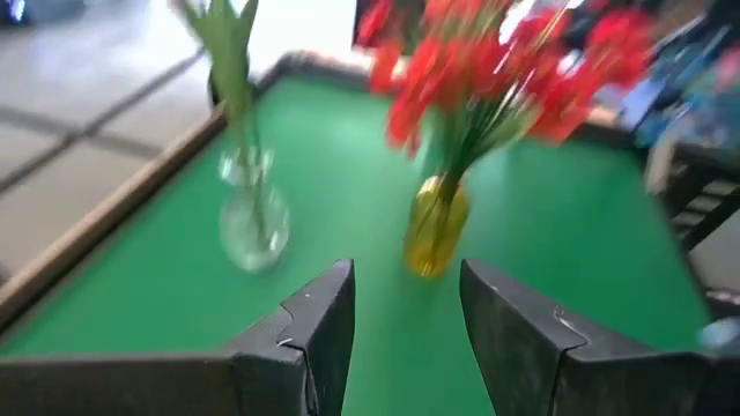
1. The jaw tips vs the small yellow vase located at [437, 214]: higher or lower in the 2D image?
lower
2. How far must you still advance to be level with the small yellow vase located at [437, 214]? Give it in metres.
0.281 m
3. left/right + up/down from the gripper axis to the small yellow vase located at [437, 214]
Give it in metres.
0.057 m right, 0.085 m down
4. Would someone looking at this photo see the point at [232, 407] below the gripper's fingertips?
yes
